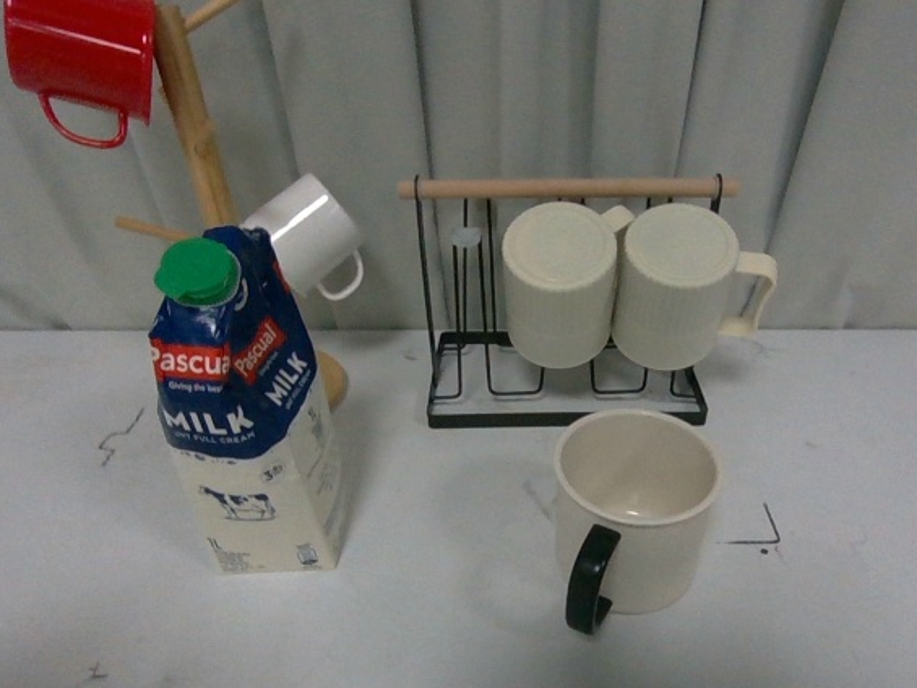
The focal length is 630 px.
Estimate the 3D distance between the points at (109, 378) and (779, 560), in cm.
57.8
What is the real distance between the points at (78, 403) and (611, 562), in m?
0.547
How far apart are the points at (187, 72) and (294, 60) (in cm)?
8.2
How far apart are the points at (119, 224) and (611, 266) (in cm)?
34.0
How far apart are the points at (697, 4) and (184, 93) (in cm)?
34.8
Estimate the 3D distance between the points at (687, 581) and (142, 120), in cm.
43.9
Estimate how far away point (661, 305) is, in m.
0.424
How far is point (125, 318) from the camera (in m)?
0.591
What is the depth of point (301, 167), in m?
0.504
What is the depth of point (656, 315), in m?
0.433
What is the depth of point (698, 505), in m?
0.332
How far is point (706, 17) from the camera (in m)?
0.452
